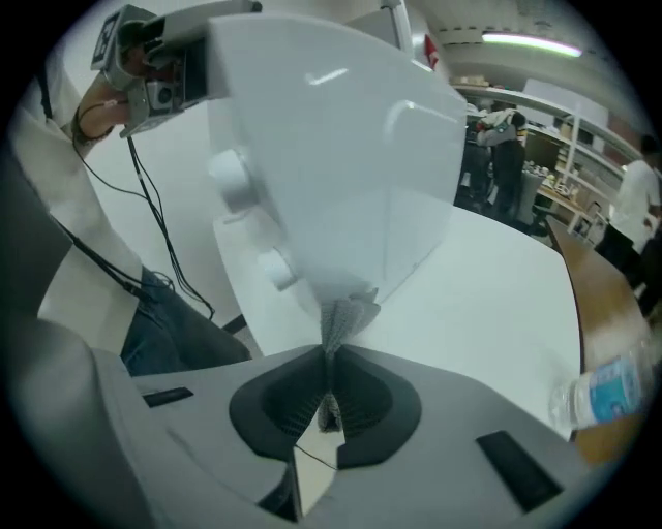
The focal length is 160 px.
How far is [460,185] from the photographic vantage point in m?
1.538

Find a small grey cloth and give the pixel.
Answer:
(345, 315)
